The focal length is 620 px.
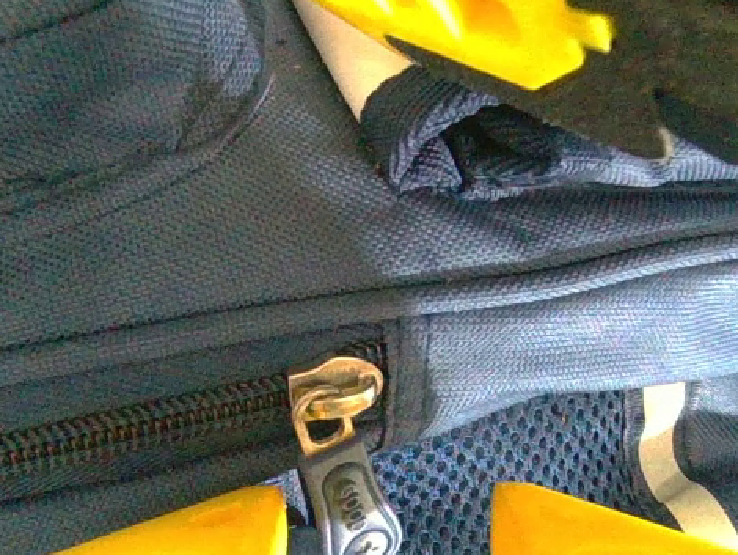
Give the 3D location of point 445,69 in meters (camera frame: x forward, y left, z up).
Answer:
(0.069, -0.009, 0.023)

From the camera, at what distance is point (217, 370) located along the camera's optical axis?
9.6cm

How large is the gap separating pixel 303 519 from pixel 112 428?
0.110 feet

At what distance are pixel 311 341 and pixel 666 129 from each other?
6.5 cm

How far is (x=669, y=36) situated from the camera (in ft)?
0.13

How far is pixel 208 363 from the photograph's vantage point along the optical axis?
95 mm

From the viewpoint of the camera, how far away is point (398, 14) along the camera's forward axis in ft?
0.21

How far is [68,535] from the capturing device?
9.0 centimetres

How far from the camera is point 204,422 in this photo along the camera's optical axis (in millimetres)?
95

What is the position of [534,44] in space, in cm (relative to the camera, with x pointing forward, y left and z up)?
(4.9, -1.3, 1.9)

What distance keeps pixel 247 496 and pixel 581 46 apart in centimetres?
6.9

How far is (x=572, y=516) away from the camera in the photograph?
76mm

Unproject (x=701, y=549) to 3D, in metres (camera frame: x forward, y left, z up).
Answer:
(0.067, -0.037, -0.030)

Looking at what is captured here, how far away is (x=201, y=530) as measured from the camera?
0.07 metres

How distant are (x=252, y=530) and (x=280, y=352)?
0.03 m

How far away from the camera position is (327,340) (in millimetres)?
99

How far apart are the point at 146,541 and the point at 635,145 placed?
2.67 inches

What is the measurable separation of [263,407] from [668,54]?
0.08m
